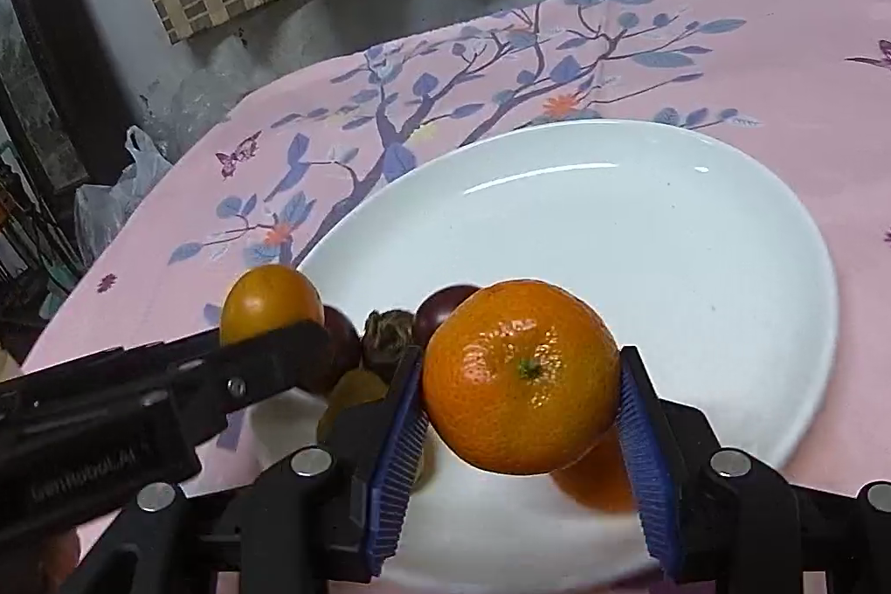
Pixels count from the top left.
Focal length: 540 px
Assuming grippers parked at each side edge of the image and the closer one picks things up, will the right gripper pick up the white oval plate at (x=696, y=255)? yes
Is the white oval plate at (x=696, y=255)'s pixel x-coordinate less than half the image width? no
